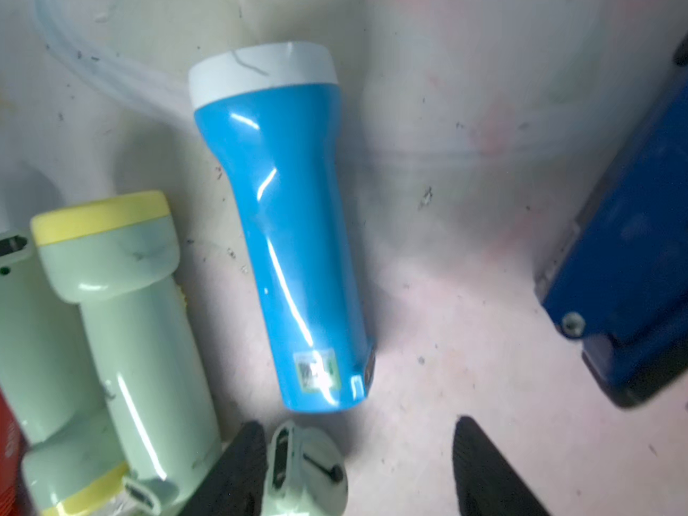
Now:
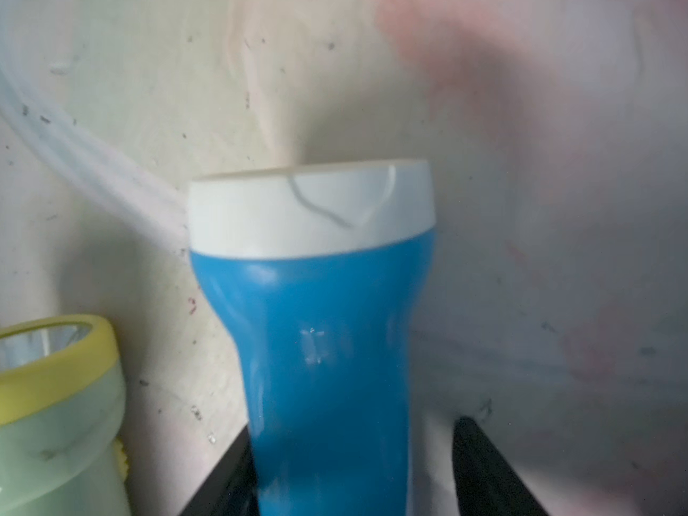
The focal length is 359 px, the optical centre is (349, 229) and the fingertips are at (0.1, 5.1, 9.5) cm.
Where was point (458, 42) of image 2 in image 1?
out of view
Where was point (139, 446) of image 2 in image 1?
[192, 289]
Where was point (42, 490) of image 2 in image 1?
[138, 285]
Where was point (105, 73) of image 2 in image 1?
[136, 14]
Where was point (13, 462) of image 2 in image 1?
[117, 258]
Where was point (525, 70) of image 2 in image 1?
out of view
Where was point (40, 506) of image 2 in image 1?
[138, 298]
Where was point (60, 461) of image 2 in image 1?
[146, 264]
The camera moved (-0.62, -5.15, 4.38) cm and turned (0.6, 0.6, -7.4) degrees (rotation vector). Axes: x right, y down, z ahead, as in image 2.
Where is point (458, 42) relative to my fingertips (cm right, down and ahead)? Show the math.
In image 1: out of view, so can't triangulate
Depth by eye ≈ 8.8 cm
Right of the camera ≈ 2.7 cm
Down from the camera ≈ -4.3 cm
Offset = (right, down, depth) - fingertips = (2.7, -4.3, 8.8) - (0.1, 5.1, 9.5) = (2.6, -9.4, -0.7) cm
Between the fingers? no
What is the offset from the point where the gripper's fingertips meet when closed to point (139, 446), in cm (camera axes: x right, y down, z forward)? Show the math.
In image 1: (192, 289)
Lens distortion: small
With the camera's turn undone = (192, 289) rotated by (-0.6, -0.6, 7.4) degrees = (181, 272)
Parallax in y = 272 - 446 = -174 px
Pixels from centre = 272 - 229 = 43 px
Depth = (focal length · move down - pixels from centre · move ahead) / parallax = (359 · (-5.15) - 43 · 4.38) / (-174) = (-1848.85 - 188.34) / (-174) = -2037.19 / (-174) = 11.7 cm
Right of the camera ≈ -6.9 cm
Down from the camera ≈ 6.6 cm
Offset = (right, down, depth) - fingertips = (-6.9, 6.6, 11.7) - (0.1, 5.1, 9.5) = (-7.0, 1.5, 2.2) cm
Between the fingers? no
